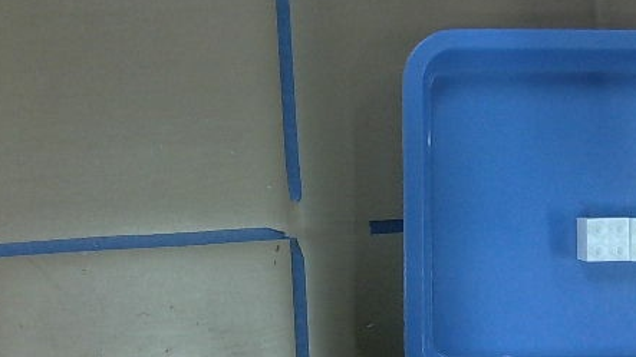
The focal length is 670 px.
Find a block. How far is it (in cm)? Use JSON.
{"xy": [603, 238], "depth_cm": 49.0}
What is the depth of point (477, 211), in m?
0.507
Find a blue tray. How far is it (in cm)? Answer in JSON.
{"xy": [540, 128], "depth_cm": 50.7}
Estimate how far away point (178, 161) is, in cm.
49.9
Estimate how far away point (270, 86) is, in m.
0.500
